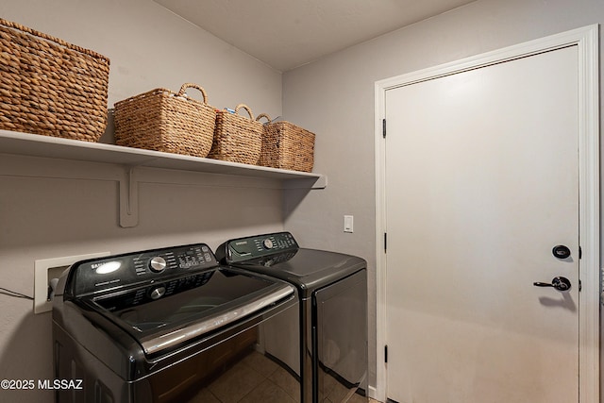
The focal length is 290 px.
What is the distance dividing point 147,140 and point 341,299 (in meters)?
1.17

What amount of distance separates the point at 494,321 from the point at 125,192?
79.3 inches

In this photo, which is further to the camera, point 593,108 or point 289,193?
point 289,193

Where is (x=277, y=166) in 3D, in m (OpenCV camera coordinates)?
(-0.16, -0.23, 1.86)

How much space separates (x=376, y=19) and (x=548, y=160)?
3.98 ft

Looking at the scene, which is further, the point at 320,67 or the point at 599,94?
the point at 320,67

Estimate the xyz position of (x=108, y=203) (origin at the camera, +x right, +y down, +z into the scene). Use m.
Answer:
(-0.92, 0.01, 1.37)

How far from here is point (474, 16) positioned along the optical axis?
1579 mm

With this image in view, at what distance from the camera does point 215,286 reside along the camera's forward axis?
121 centimetres

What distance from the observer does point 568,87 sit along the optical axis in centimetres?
136

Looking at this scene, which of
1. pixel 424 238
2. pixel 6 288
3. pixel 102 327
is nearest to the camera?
pixel 102 327

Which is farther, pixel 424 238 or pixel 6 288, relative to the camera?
pixel 424 238

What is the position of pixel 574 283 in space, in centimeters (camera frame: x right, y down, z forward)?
(127, 38, 135)

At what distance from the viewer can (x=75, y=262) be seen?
1.14 metres

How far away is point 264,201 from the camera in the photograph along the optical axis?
2219 millimetres

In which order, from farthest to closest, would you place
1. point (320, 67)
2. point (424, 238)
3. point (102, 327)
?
point (320, 67) → point (424, 238) → point (102, 327)

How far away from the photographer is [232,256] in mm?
1648

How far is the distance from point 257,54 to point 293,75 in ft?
1.17

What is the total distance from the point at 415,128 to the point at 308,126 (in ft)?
2.68

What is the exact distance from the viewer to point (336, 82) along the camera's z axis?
6.89 ft

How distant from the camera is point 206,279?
1.31 meters

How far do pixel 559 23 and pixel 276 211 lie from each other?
1958 mm

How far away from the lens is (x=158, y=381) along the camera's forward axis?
0.75 meters
